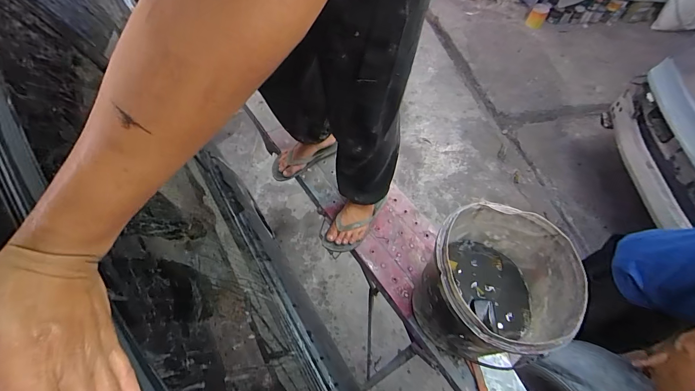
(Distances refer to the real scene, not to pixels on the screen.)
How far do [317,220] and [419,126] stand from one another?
3.829ft

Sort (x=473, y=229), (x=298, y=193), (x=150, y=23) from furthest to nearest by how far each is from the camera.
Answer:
(x=298, y=193) → (x=473, y=229) → (x=150, y=23)

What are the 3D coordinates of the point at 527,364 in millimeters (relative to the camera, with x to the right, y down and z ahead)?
(693, 649, 1263)

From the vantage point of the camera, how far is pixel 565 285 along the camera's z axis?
2.068 ft

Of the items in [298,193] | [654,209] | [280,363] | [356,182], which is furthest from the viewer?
[298,193]

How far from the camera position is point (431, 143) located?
250.0 centimetres

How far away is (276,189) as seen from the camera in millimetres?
2114

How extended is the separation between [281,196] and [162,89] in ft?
6.38

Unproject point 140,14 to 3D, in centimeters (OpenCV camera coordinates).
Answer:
(-10.8, -9.4, 17.1)

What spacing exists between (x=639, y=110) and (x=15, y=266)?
7.618 ft

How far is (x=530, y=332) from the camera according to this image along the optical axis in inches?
27.20

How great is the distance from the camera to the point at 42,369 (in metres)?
0.18

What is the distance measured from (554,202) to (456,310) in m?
2.10

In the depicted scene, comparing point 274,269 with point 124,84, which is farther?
point 274,269

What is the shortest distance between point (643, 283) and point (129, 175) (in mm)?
1256

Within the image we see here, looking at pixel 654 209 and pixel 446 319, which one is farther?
pixel 654 209

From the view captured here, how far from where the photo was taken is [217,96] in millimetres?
182

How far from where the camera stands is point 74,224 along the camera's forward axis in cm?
20.8

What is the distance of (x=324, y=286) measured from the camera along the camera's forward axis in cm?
178.5

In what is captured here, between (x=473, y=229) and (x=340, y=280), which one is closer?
(x=473, y=229)

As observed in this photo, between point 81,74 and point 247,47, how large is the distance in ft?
1.58

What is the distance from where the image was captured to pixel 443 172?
2289mm

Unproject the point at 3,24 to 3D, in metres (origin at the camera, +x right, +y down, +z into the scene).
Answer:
(-0.414, -0.205, 0.395)
